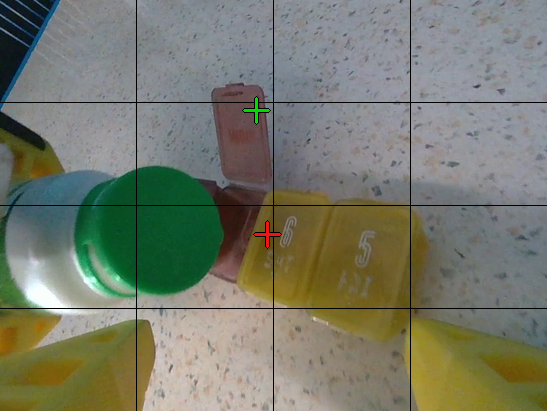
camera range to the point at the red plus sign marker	13 cm.
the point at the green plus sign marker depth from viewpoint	13 cm.
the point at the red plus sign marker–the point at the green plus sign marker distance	5 cm.
